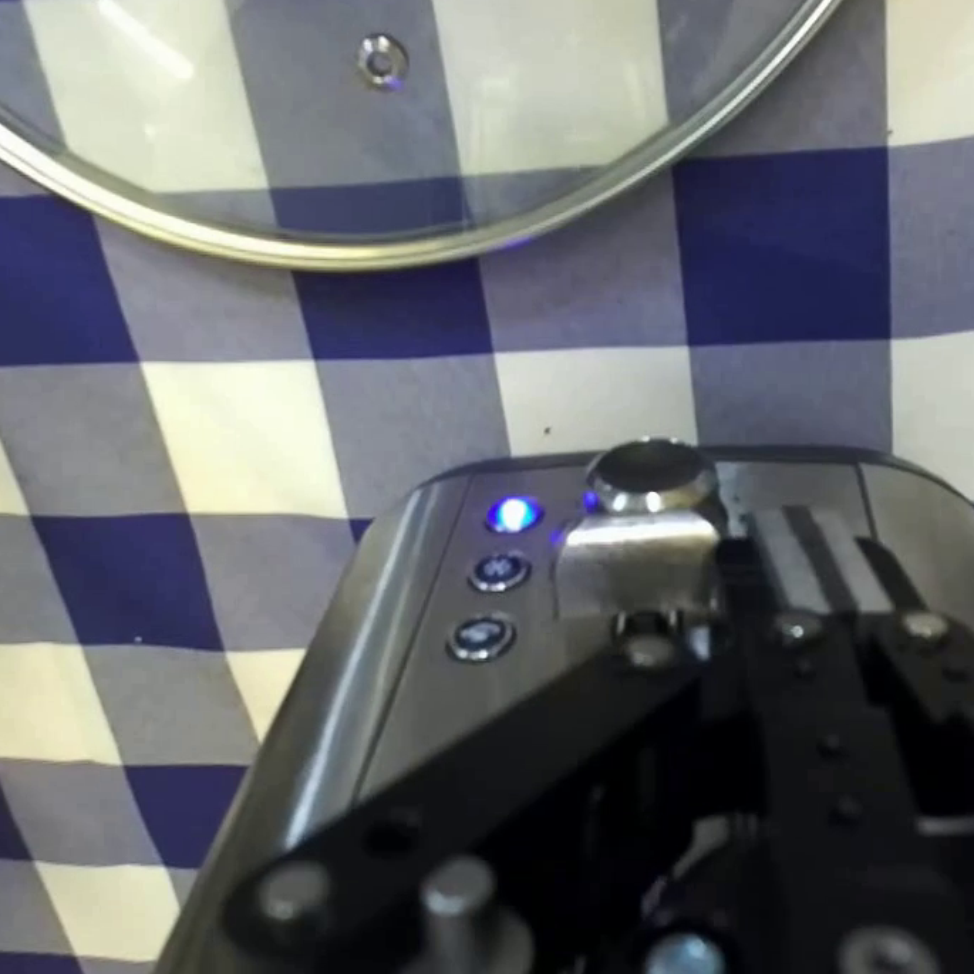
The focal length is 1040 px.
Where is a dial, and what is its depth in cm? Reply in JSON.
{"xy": [653, 475], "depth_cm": 18.6}
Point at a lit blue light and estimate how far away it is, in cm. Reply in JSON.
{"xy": [515, 515], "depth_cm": 21.1}
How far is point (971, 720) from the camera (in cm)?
10.6
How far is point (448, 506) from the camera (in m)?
0.223
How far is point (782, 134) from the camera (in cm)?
21.0
